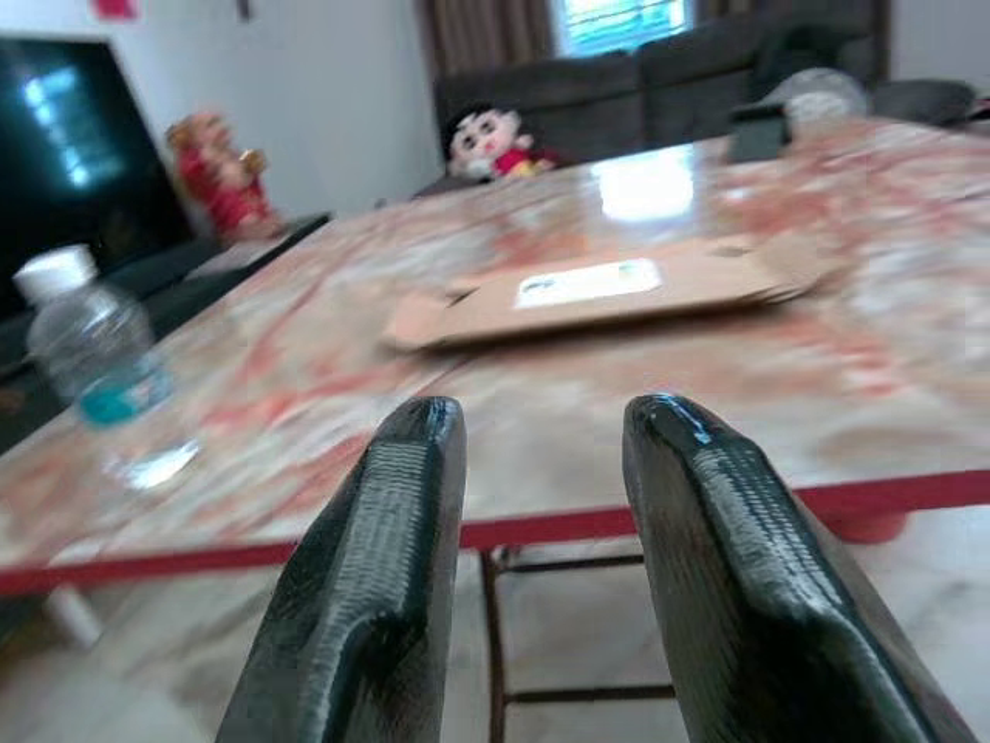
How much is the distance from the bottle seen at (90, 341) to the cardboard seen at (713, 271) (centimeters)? about 38.5 centimeters
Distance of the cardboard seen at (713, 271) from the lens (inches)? about 17.1 inches
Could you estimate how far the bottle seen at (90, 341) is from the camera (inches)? about 13.3 inches
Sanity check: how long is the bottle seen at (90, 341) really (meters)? about 0.139 meters
